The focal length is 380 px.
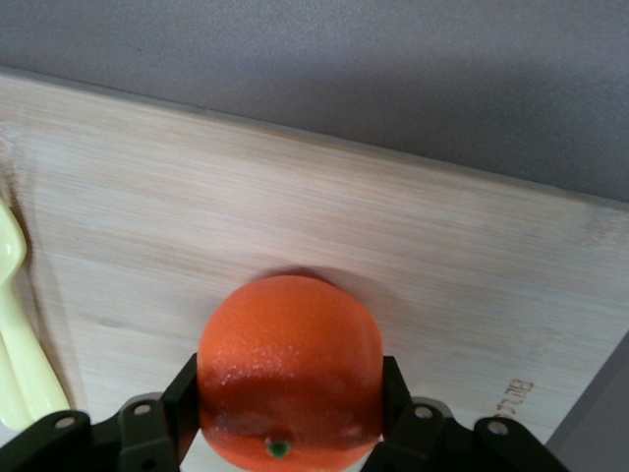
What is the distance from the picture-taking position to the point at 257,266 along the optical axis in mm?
162

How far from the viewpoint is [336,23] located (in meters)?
0.130

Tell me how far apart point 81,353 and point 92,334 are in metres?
0.017

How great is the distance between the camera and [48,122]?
14.5 centimetres

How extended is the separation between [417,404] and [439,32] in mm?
122

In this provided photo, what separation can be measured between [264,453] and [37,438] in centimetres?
6.3

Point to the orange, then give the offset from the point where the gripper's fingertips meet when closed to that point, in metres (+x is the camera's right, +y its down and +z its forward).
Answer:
(289, 359), offset (0.001, -0.025, -0.044)

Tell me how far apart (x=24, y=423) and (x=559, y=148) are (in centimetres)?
30.4

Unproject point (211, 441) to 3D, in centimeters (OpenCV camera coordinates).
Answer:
(-3.6, 6.8, 12.9)

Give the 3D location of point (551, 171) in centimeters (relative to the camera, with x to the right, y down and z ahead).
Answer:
(8.9, -2.6, 14.3)

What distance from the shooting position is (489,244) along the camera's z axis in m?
0.145

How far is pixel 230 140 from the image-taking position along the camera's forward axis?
14.0 cm

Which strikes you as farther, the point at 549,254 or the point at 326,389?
the point at 549,254

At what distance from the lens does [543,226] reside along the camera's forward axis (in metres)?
0.140

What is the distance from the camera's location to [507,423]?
0.352ft

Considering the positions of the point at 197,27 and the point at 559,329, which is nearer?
the point at 197,27

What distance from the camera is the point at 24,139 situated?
149 mm
